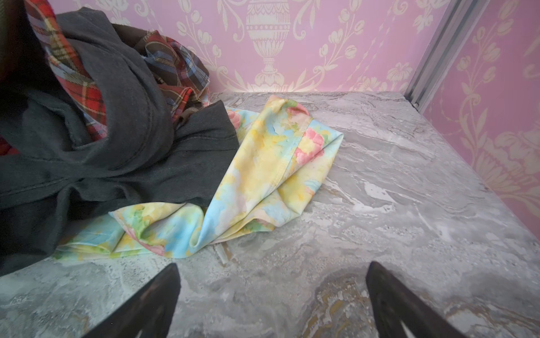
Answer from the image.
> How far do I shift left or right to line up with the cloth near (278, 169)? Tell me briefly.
Best guess: 1.0 centimetres right.
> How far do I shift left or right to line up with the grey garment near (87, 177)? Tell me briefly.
Best guess: 16.9 centimetres left.
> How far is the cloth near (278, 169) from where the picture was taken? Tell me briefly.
Estimated at 20.1 centimetres.
